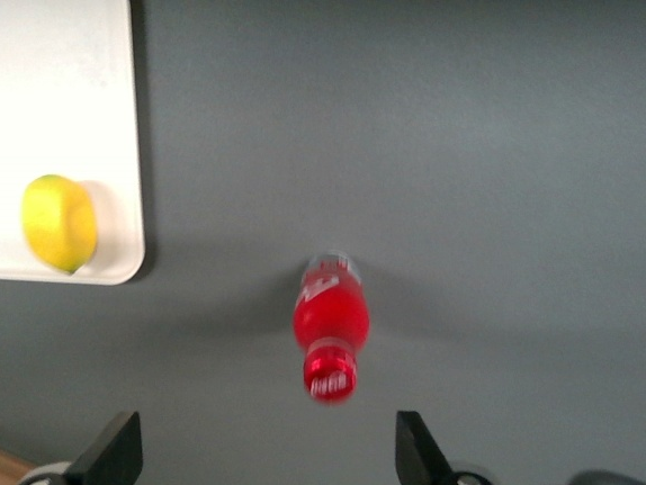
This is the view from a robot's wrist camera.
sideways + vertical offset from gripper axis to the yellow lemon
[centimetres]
17.1 left, 7.9 up
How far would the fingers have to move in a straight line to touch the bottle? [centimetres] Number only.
11.2
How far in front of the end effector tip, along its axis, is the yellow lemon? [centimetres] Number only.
18.7
